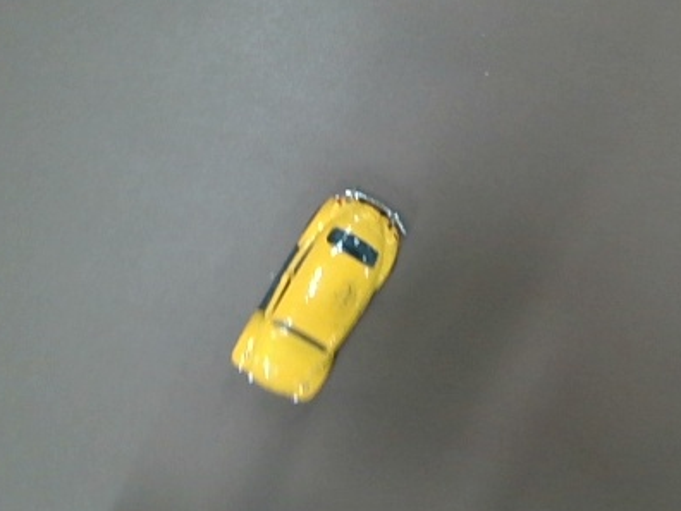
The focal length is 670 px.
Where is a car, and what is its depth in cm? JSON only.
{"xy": [319, 298], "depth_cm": 31.8}
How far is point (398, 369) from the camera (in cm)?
36.4
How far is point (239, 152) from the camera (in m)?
0.33
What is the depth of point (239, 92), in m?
0.32
